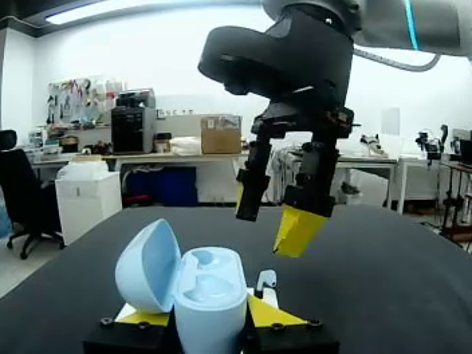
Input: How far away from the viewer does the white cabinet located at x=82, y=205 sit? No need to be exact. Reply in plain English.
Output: By my estimate, the white cabinet located at x=82, y=205 is 208 centimeters from the camera.
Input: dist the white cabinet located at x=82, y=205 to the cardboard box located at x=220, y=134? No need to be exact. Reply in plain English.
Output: From the white cabinet located at x=82, y=205 to the cardboard box located at x=220, y=134 it is 131 centimeters.
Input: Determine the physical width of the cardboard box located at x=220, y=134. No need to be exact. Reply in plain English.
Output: From the image, the width of the cardboard box located at x=220, y=134 is estimated at 34 centimeters.
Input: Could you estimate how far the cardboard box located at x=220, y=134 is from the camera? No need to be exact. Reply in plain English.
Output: Relative to the camera, the cardboard box located at x=220, y=134 sits at a depth of 243 centimeters.
